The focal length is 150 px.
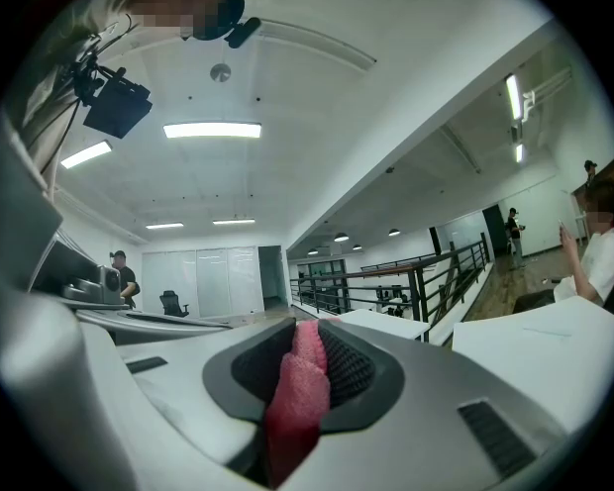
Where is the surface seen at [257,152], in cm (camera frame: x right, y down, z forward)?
(-101.0, -189.1, 267.9)

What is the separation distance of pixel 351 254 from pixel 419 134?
259.10 inches

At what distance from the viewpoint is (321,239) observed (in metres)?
6.88

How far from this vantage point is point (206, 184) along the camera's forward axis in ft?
10.77

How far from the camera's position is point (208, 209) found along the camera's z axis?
4.44m

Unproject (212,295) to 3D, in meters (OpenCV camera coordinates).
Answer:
(-3.165, 1.682, 4.400)

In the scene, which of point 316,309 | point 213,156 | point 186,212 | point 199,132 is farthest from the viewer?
point 186,212

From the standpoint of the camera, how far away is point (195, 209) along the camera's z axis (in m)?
4.24

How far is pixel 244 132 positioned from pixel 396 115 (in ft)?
5.49

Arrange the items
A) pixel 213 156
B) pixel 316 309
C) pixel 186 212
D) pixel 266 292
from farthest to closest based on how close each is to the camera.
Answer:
pixel 266 292
pixel 186 212
pixel 316 309
pixel 213 156

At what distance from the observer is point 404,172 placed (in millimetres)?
3293

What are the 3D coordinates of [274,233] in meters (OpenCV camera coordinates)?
(-1.174, -0.450, 5.351)

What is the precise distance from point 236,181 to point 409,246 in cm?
663.3

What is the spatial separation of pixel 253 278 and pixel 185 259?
247.1 centimetres

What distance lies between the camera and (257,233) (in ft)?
16.99

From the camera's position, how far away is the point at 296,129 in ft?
7.31

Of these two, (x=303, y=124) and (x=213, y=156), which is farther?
(x=213, y=156)

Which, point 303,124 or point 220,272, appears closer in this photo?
point 303,124

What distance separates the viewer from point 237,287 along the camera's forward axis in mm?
4729

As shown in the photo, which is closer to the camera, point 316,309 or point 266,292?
point 316,309

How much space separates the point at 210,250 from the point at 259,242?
1767mm

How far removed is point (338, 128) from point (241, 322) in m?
4.96

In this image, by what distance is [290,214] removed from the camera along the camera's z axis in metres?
4.71
